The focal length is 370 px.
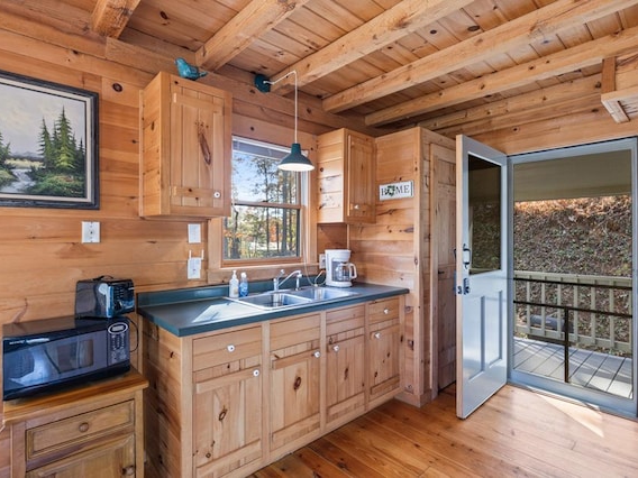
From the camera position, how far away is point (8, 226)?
1769 mm

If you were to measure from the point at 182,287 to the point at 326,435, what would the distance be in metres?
1.37

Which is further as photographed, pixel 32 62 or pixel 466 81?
pixel 466 81

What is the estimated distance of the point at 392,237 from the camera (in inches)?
120

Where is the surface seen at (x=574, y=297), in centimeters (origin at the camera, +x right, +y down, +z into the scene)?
(223, 51, 323)

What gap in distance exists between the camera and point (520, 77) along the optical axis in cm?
260

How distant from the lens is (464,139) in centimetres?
267

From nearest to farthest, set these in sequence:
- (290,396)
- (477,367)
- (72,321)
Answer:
(72,321)
(290,396)
(477,367)

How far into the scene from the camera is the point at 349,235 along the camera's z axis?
3.38m

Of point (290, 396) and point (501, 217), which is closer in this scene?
point (290, 396)

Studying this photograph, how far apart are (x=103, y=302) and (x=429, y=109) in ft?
9.50

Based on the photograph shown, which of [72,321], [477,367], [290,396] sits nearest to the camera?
[72,321]

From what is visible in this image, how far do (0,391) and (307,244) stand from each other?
2093 millimetres

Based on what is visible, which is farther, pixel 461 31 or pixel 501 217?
pixel 501 217

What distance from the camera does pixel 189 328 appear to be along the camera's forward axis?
1705 mm

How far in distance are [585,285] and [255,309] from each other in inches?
112

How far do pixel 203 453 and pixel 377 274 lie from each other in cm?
189

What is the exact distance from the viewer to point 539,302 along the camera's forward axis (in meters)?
3.40

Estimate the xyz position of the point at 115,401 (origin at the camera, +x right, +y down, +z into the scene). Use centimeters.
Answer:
(-93, 74, 164)

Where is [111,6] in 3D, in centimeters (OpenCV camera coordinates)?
(-102, -114, 177)

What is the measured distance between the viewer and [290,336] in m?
2.18

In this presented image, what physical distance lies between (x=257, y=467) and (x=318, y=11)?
255 centimetres

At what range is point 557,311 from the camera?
10.9ft
